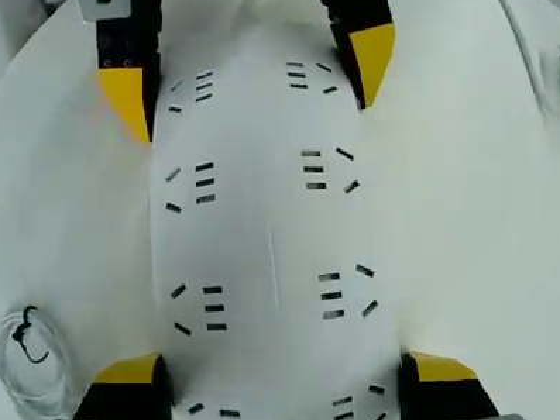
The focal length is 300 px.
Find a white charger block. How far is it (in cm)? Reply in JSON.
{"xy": [278, 344], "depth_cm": 9.4}
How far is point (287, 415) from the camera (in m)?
0.089
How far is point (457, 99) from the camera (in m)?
0.146
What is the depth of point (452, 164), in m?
0.138
